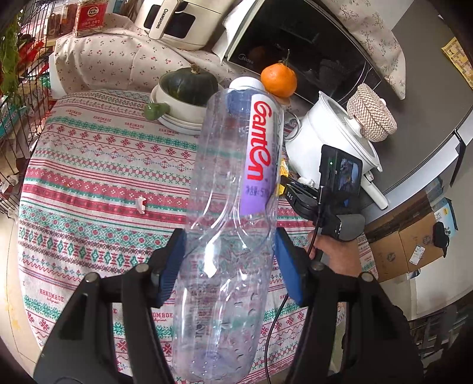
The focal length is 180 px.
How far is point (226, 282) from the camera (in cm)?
9.2
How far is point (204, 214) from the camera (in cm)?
10.6
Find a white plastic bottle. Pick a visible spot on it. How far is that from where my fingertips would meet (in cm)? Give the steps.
Where the fingertips would meet: pixel (228, 233), depth ≈ 13.1 cm
White plastic bottle: pixel (222, 284), depth ≈ 9.1 cm
Forward = object depth − fingertip depth = 9.1 − 13.1 = -4.0 cm
Right of the fingertips ≈ -0.3 cm
Down from the fingertips ≈ 2.1 cm
Straight-line distance = √(forward² + right² + down²) = √((-4.0)² + (-0.3)² + 2.1²) = 4.5 cm
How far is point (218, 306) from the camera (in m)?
0.087
